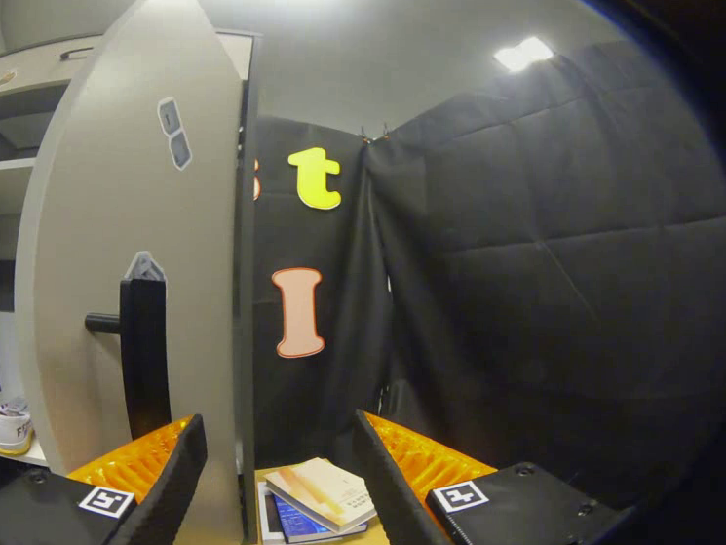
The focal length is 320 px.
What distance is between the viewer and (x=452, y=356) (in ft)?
2.718

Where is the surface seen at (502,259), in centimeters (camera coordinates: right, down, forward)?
(34.5, -3.8, 70.5)

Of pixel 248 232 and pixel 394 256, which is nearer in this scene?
pixel 248 232

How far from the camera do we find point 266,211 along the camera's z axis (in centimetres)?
94.1

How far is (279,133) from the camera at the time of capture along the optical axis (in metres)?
1.005

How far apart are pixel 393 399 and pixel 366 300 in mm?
404

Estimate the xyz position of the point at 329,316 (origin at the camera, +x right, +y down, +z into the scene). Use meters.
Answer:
(-0.108, 0.166, 1.019)

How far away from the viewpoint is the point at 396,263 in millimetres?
1048

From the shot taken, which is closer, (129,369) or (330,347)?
(129,369)

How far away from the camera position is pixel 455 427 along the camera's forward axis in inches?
30.33

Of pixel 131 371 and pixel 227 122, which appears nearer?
pixel 131 371

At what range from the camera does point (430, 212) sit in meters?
0.909

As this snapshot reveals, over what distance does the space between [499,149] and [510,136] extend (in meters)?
0.058

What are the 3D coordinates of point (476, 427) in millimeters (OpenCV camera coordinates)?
(340, 455, 711)

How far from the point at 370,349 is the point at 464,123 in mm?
885

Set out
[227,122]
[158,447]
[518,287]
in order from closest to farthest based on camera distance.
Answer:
[158,447], [227,122], [518,287]

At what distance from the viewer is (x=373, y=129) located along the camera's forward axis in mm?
1238

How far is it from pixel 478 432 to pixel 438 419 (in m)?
0.166

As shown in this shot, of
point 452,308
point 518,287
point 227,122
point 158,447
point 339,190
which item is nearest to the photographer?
point 158,447

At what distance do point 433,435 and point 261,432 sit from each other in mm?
557

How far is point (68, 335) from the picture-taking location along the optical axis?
0.089 metres

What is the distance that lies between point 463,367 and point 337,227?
65.9 cm

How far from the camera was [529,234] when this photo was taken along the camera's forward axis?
2.127 ft
